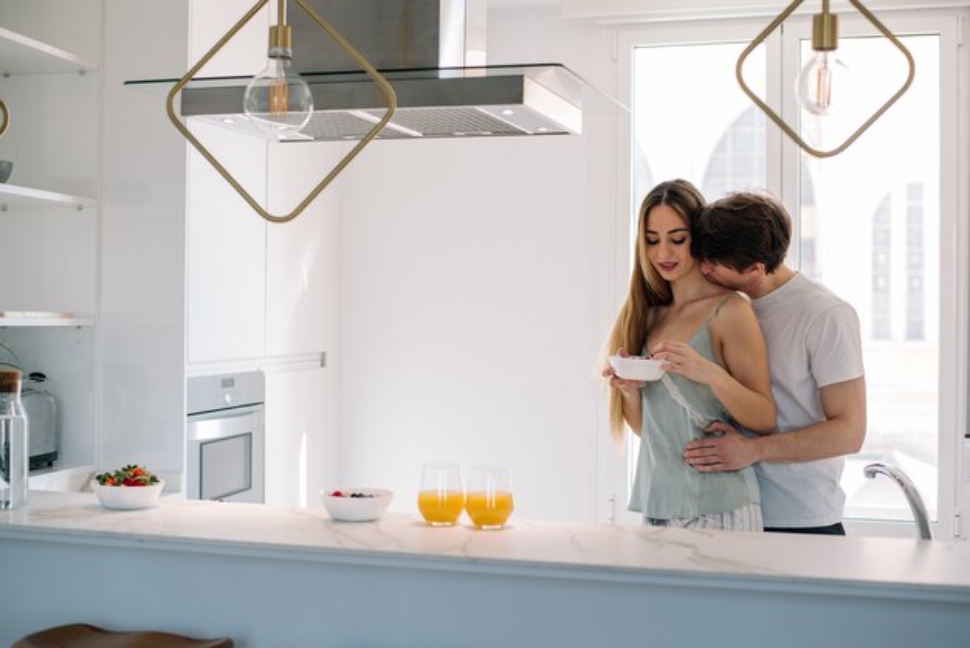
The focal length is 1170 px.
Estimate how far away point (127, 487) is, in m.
2.641
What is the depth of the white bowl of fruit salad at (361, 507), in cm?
248.1
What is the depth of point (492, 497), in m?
2.363
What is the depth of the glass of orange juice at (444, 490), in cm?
239.3
